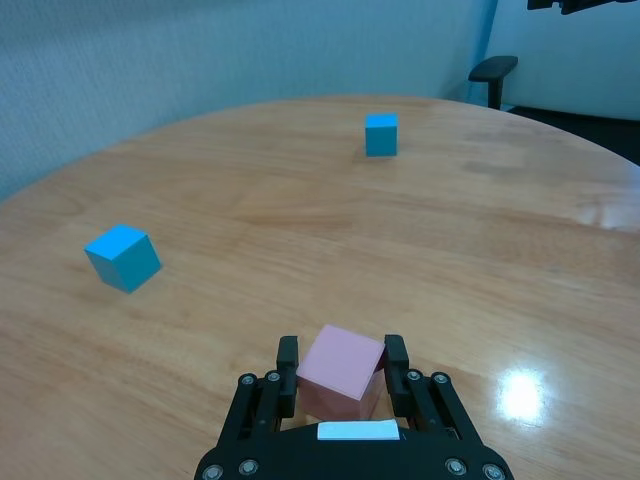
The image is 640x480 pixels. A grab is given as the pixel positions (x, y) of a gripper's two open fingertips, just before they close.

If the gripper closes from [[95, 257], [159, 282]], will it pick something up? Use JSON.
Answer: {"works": true}

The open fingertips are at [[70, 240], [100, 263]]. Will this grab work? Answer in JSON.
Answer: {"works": false, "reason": "misses"}

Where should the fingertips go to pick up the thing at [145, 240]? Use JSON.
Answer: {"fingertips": [[82, 306], [170, 235]]}

